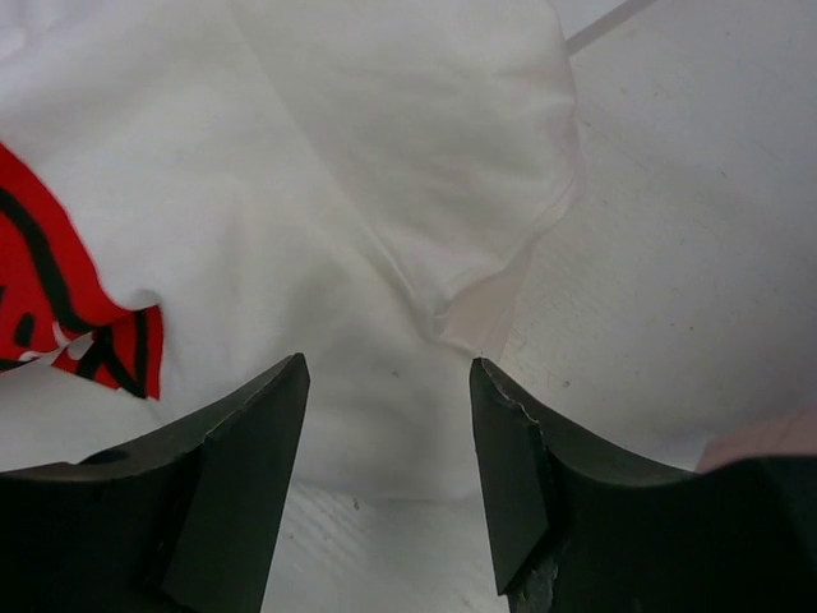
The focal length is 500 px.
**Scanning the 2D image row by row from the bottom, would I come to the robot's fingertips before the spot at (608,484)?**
No.

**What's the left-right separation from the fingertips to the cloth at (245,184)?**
5.1cm left.

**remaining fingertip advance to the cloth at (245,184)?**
6.3cm.

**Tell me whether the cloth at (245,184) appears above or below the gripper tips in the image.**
Above.

